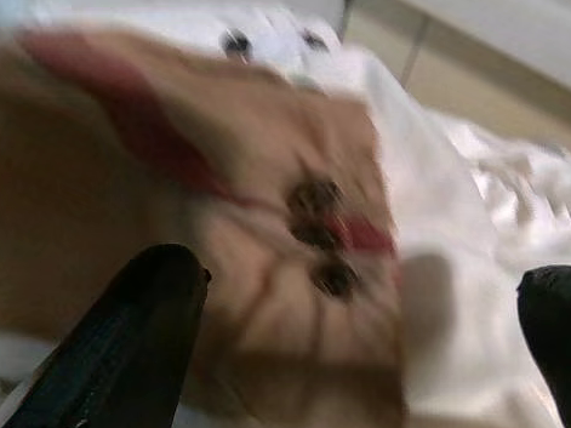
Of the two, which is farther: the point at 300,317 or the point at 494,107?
the point at 494,107

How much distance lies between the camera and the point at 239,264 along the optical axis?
11.0 cm

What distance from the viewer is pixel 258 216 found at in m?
0.12

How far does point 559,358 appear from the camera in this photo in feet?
0.27

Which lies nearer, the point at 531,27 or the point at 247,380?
the point at 247,380

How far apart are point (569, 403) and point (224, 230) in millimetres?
77

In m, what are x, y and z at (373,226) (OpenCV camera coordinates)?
(0.020, 0.003, 0.113)

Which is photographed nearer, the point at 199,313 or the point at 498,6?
the point at 199,313

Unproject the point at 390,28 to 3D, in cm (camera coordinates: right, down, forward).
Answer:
(7.4, -13.1, 34.4)

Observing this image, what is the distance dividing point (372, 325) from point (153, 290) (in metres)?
0.05

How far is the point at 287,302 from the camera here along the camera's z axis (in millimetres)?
105

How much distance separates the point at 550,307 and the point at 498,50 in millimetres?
271

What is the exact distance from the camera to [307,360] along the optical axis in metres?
0.10

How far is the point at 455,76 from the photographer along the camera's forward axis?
32.9 centimetres

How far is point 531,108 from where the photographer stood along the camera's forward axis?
30.3cm

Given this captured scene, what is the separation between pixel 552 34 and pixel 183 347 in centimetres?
30.5

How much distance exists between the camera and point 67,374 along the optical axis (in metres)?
0.06

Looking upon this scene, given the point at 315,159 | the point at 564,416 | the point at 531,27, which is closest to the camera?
the point at 564,416

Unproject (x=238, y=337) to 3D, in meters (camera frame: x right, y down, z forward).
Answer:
(-0.010, 0.026, 0.104)

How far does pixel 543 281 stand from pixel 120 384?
0.250 ft

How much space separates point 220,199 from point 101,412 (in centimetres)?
6.2

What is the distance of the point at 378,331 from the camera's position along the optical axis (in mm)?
106

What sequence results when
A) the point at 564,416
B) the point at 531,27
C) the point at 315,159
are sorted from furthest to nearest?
1. the point at 531,27
2. the point at 315,159
3. the point at 564,416
